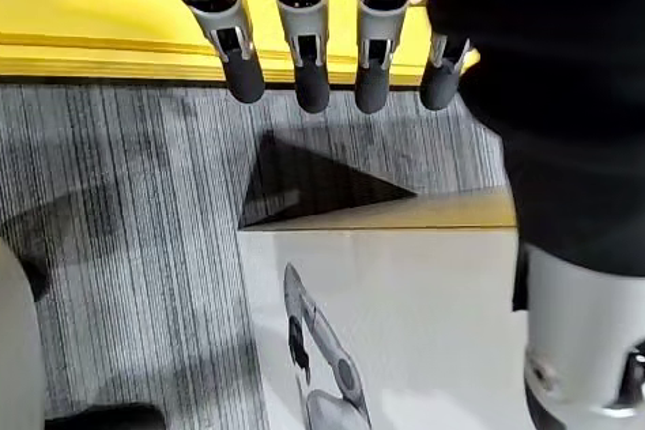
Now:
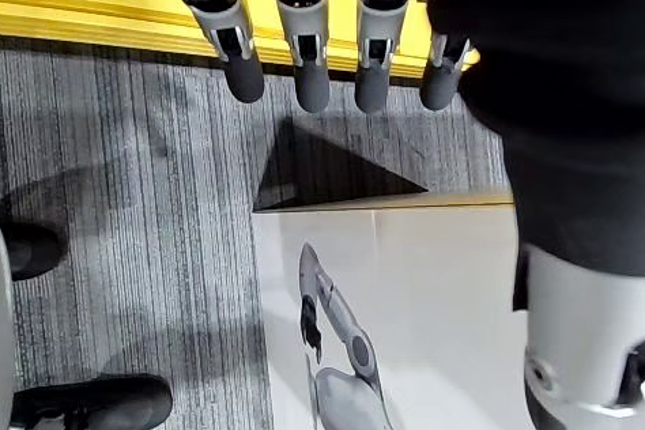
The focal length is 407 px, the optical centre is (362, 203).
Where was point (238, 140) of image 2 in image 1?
[219, 158]
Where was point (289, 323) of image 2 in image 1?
[280, 339]
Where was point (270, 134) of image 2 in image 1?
[251, 149]
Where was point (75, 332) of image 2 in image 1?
[62, 365]
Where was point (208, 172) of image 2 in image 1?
[190, 192]
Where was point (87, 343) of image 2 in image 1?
[75, 375]
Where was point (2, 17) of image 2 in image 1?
out of view
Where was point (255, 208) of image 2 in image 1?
[240, 226]
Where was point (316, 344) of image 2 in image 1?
[305, 366]
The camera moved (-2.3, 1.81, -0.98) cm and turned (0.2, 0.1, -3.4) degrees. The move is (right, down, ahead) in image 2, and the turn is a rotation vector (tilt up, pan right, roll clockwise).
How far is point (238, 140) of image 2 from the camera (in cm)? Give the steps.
Match in image 1: (219, 158)
Lens distortion: small
With the camera's turn undone = (219, 158) rotated by (-0.2, -0.1, 3.4) degrees = (221, 151)
Disparity in x = 221 − 238 = -17 px
Pixels from centre = 221 − 362 = -141 px
Depth = (focal length × move right − pixels from centre × move ahead) / disparity = (407 × (-2.3) − (-141) × (-0.98)) / (-17) = (-936.1 − 138.18) / (-17) = -1074.28 / (-17) = 63.2 cm
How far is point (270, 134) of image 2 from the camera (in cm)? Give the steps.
Match in image 1: (251, 149)
Lens distortion: small
With the camera's turn undone = (251, 149) rotated by (-0.2, -0.1, 3.4) degrees = (254, 144)
Disparity in x = 254 − 270 = -16 px
Pixels from centre = 254 − 362 = -108 px
Depth = (focal length × move right − pixels from centre × move ahead) / disparity = (407 × (-2.3) − (-108) × (-0.98)) / (-16) = (-936.1 − 105.84) / (-16) = -1041.94 / (-16) = 65.1 cm
